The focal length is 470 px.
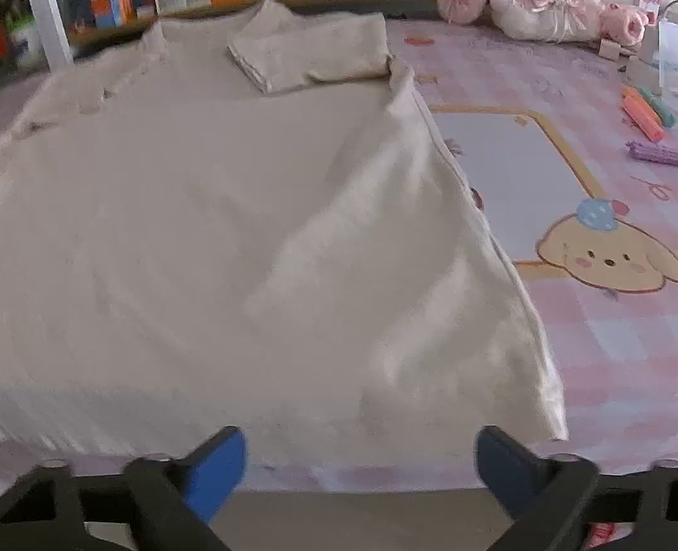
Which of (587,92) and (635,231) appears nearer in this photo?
(635,231)

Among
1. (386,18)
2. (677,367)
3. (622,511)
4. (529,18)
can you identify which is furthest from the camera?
(386,18)

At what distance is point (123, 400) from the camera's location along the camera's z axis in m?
0.20

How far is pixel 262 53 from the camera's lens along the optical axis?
1.622ft

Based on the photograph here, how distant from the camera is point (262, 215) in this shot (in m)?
0.28

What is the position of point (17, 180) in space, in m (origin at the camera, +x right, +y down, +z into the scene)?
(-0.296, -0.095, 0.361)

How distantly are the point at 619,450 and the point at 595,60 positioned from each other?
20.55 inches

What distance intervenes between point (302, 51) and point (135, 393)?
0.43 m

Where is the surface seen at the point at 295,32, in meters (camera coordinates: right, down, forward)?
(-0.055, -0.305, 0.539)

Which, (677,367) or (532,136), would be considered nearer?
(677,367)

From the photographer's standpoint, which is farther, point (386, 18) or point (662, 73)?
point (386, 18)

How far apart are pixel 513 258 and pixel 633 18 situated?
51.3cm

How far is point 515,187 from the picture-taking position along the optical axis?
12.02 inches

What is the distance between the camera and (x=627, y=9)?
490 millimetres

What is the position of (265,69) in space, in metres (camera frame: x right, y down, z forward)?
(-0.076, -0.213, 0.455)

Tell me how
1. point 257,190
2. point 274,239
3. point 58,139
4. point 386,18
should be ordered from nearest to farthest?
1. point 274,239
2. point 257,190
3. point 58,139
4. point 386,18

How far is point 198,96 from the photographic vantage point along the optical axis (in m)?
0.43

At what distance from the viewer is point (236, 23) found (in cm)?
60.2

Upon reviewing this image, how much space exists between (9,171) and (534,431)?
0.48 meters

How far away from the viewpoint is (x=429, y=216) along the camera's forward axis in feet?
0.87

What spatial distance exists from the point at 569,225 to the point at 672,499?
9.27 inches

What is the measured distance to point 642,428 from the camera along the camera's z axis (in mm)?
213

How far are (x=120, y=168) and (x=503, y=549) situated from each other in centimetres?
37.3
